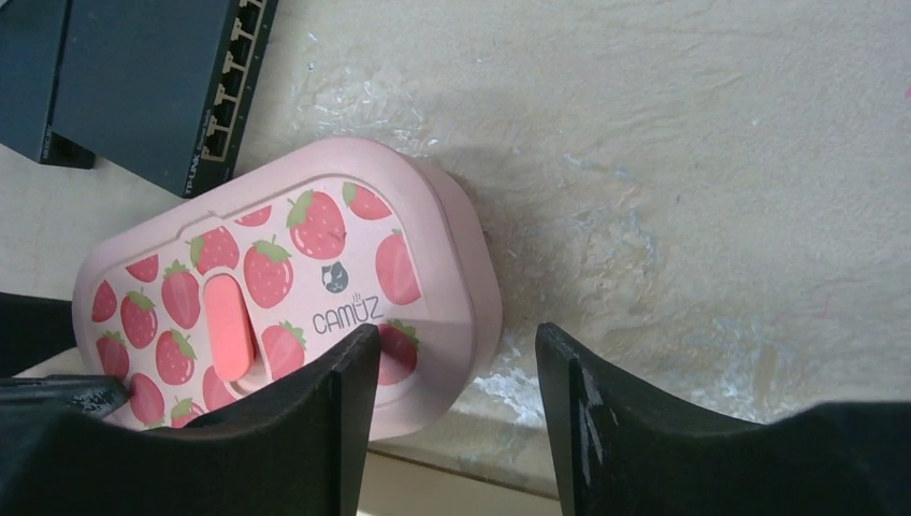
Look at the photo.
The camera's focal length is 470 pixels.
### How should I move, left or right, to get my gripper in line with the pink lunch box seen at (330, 244)?
Left

### What's the depth of the pink lunch box seen at (330, 244) in this frame?
15.3 cm

